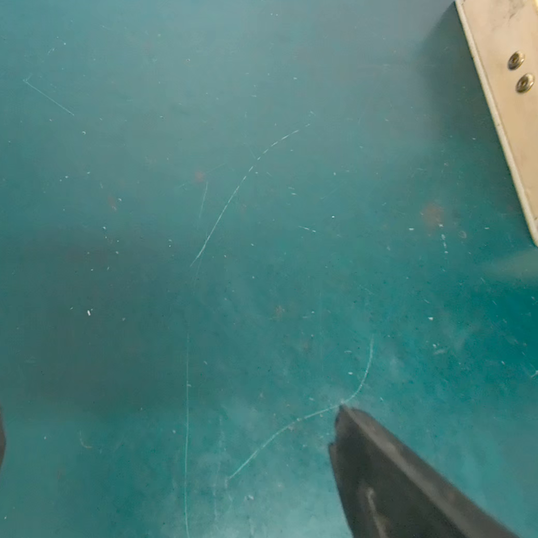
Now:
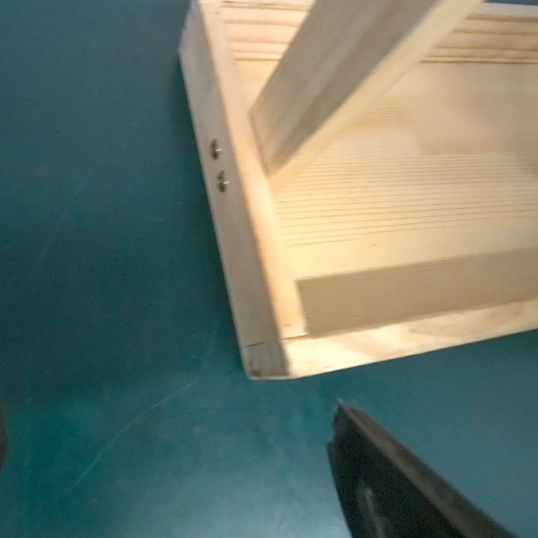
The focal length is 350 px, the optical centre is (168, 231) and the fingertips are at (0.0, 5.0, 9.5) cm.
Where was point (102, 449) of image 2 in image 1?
[257, 448]
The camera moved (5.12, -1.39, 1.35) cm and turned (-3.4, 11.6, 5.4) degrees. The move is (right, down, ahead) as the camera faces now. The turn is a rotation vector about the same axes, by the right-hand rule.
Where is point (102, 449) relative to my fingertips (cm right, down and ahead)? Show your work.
In image 1: (257, 448)
Lens distortion: small
Without the rotation = (257, 448) rotated by (3.4, -11.6, -5.4) degrees = (200, 408)
Parallax in x = 200 - 102 = 98 px
Pixels from centre = 200 - 168 = 32 px
Depth = (focal length * move right - pixels from centre * move ahead) / parallax = (350 * 5.12 - 32 * 1.35) / 98 = (1792 - 43.2) / 98 = 1748.8 / 98 = 17.8 cm
Right of the camera: about -3.4 cm
Down from the camera: about 10.4 cm
Offset = (right, down, depth) - fingertips = (-3.4, 10.4, 17.8) - (0.0, 5.0, 9.5) = (-3.4, 5.4, 8.3) cm
Between the fingers? no
